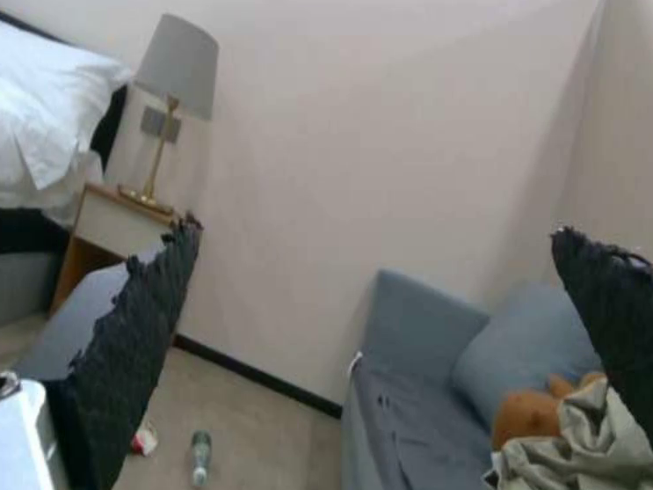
**distance the point at (322,119) and the point at (233,29)
Use cm.**
54

**closer to camera: the point at (322,119) or the point at (152,81)?**
point at (152,81)

**Depth estimate for the point at (461,215), please. Use cm.**
206

